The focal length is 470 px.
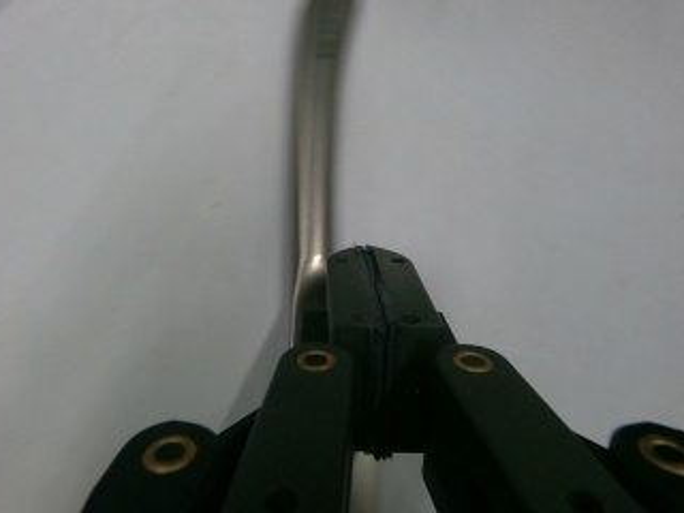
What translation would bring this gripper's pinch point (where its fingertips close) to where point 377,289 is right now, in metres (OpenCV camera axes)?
(0.001, -0.001, -0.024)

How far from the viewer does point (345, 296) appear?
0.285 ft

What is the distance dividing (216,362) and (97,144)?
0.075 meters

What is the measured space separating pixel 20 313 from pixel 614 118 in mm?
173

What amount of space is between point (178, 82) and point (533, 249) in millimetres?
115

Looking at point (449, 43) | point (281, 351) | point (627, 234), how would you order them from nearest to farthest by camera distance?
point (281, 351)
point (627, 234)
point (449, 43)

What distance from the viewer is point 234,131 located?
0.135 metres

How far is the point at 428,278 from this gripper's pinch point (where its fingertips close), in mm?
16

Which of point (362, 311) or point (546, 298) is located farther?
point (546, 298)

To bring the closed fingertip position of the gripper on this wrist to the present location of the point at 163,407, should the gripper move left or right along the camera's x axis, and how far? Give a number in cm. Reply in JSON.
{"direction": "left", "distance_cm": 4.6}

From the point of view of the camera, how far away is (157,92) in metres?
0.140

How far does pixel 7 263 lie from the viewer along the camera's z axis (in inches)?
4.57

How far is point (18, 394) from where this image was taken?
0.104 meters

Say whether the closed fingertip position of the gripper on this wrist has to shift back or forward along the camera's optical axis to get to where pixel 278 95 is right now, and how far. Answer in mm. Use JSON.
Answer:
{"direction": "forward", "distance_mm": 27}

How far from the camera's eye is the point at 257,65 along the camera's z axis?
14.5 cm

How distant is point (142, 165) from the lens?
0.424 ft

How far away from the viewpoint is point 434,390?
0.073 m

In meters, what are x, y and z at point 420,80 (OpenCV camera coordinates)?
(0.024, -0.055, 0.145)

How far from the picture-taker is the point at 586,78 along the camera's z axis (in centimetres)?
14.7

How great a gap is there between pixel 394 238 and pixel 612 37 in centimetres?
10.8

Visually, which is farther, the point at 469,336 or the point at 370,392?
the point at 469,336

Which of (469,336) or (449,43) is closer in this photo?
(469,336)

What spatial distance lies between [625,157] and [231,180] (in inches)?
4.44

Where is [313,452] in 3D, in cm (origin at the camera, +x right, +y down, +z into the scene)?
(-0.3, 2.3, 5.5)

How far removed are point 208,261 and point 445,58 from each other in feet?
0.322

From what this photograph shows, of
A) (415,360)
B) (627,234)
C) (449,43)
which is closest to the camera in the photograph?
(415,360)

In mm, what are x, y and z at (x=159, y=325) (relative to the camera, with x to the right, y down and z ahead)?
(-45, 17, 111)
